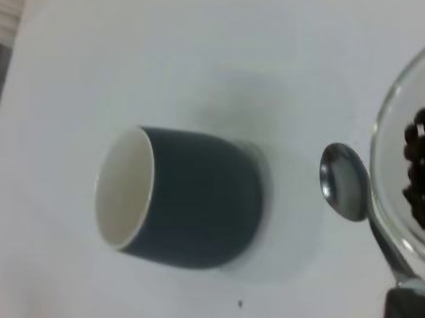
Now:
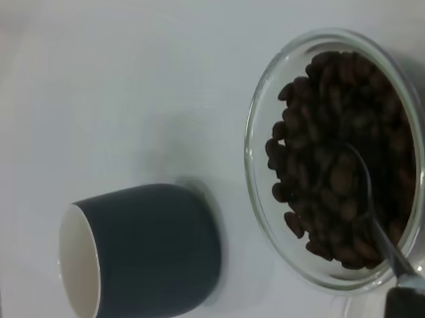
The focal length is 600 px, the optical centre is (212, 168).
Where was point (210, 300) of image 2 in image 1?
[231, 265]
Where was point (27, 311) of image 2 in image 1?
[3, 229]
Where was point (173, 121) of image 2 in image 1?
[247, 83]
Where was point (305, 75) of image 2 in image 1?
out of view
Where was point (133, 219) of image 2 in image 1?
[193, 161]
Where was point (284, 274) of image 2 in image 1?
[327, 259]
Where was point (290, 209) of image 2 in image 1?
[409, 187]
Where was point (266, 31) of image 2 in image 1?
[390, 19]
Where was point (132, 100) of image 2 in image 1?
[205, 51]
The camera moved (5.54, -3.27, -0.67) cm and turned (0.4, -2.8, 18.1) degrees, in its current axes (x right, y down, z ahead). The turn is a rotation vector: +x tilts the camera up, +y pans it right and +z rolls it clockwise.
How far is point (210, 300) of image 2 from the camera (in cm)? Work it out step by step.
In image 1: (231, 265)
Lens distortion: small
Without the rotation = (231, 265) rotated by (-0.4, 2.8, -18.1) degrees = (290, 254)
Parallax in x = 290 − 210 = 80 px
Pixels from centre = 290 − 212 = 78 px
Depth = (focal length × move right − pixels from centre × move ahead) ÷ parallax = (600 × 5.54 − 78 × (-0.67)) ÷ 80 = (3324 − (-52.26)) ÷ 80 = 3376.26 ÷ 80 = 42.2 cm
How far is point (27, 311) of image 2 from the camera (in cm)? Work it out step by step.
In image 1: (3, 229)
Lens distortion: small
Without the rotation = (3, 229) rotated by (-0.4, 2.8, -18.1) degrees = (64, 289)
Parallax in x = 64 − 27 = 37 px
Pixels from centre = 64 − 212 = -148 px
Depth = (focal length × move right − pixels from centre × move ahead) ÷ parallax = (600 × 5.54 − (-148) × (-0.67)) ÷ 37 = (3324 − 99.16) ÷ 37 = 3224.84 ÷ 37 = 87.2 cm
